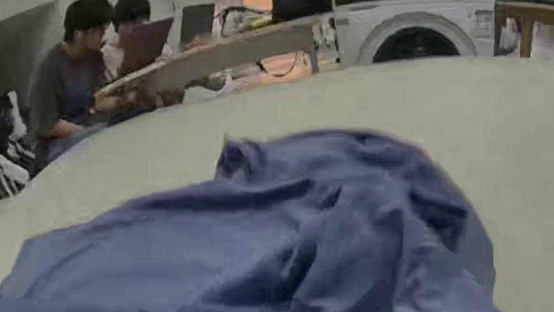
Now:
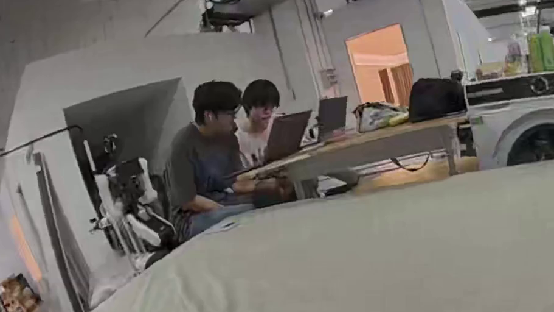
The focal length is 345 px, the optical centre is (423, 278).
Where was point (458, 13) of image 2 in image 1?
out of view
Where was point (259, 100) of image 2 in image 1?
[130, 14]
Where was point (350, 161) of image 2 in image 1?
[210, 67]
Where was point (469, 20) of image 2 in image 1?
out of view
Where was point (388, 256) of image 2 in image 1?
[206, 147]
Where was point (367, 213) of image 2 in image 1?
[207, 113]
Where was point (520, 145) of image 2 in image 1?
[388, 49]
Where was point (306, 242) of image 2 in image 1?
[142, 147]
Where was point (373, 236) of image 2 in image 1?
[201, 131]
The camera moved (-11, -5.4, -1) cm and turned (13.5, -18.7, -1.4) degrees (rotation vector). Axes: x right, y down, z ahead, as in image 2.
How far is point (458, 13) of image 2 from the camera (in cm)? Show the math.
In image 1: out of view, so can't triangulate
Estimated depth ≈ 546.0 cm
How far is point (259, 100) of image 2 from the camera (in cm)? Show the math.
In image 1: (130, 14)
Lens distortion: too large to triangulate
Estimated depth ≈ 155.7 cm
